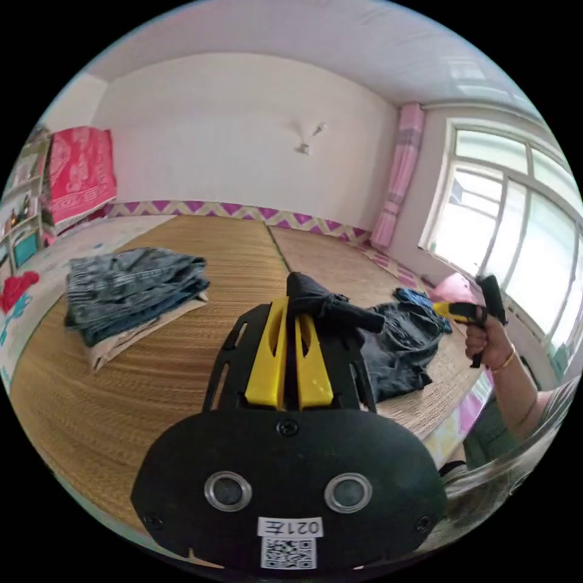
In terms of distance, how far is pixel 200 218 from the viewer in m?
1.776

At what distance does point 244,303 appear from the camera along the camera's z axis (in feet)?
2.049

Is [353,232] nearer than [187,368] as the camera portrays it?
No

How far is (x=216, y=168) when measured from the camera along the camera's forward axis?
5.542 ft

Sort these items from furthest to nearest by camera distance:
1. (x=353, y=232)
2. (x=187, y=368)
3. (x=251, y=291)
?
1. (x=353, y=232)
2. (x=251, y=291)
3. (x=187, y=368)

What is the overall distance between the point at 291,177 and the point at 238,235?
1300 millimetres

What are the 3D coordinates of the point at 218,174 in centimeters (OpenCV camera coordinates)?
(-94.9, -156.0, 174.4)

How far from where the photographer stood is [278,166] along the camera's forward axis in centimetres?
186.9

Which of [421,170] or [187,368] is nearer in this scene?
[187,368]

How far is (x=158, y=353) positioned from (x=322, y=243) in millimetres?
1886

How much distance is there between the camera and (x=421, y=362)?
0.532 m

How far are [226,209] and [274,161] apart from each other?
2.939 feet

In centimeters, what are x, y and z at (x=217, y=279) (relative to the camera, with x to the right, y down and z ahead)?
(-34.3, -8.0, 72.7)

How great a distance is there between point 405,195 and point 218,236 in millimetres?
2671

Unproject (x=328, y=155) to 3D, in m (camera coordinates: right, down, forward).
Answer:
(0.502, -1.975, 1.892)

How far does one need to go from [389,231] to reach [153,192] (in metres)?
3.500

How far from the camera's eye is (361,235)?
2.749 meters

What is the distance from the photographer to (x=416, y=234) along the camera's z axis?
196.9 centimetres

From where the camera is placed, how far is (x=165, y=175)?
4.985ft

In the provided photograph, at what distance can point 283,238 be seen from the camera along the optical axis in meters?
1.662

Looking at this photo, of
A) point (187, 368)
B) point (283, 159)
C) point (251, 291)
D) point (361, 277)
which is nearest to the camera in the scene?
point (187, 368)

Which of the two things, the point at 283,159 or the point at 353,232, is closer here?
the point at 283,159

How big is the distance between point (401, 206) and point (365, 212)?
0.610 metres
